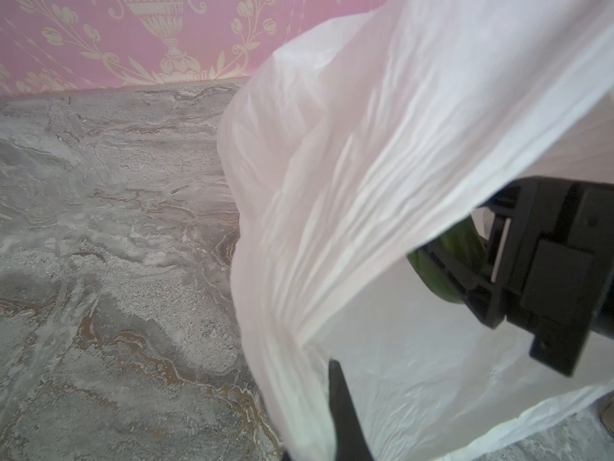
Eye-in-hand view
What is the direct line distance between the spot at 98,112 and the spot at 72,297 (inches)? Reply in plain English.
From the spot at 98,112 to the spot at 72,297 it is 11.2 inches.
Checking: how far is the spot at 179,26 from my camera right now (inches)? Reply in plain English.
The depth of the spot at 179,26 is 16.7 inches.
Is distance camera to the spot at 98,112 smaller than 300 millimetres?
Nope.
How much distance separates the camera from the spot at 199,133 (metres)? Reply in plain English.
The range from the camera to the spot at 199,133 is 0.412 metres.
